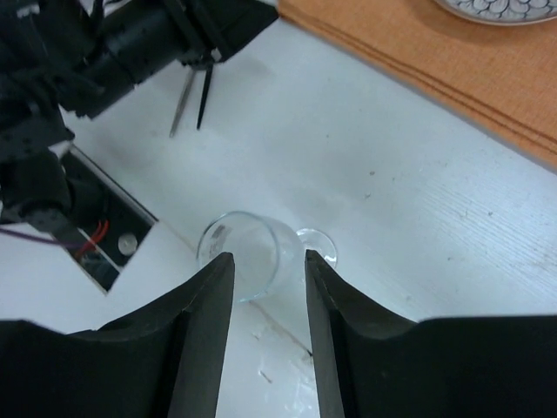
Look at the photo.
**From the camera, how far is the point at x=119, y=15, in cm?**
27.0cm.

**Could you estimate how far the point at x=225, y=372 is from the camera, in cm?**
40.9cm.

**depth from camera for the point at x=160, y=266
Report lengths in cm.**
45.2cm.

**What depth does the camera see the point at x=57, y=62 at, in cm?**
23.7cm.

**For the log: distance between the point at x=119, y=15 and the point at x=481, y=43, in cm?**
36.2cm.

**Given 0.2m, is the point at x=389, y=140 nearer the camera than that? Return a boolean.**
False

